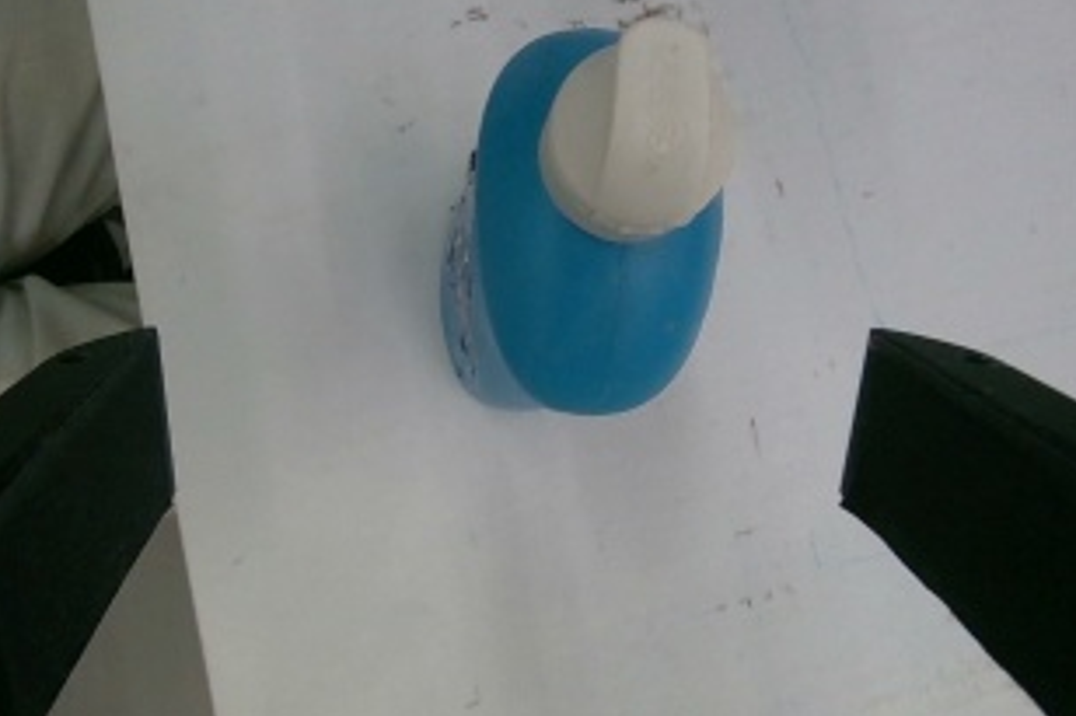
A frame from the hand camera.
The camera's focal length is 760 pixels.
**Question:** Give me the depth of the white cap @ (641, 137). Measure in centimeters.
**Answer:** Around 12.0 centimeters.

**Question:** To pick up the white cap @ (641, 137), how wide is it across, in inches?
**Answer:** Something like 1.2 inches.

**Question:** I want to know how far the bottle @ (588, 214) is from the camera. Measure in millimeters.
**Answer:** Roughly 130 millimeters from the viewpoint.

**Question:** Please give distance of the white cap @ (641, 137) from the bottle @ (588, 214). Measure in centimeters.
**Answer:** That's roughly 1.6 centimeters.

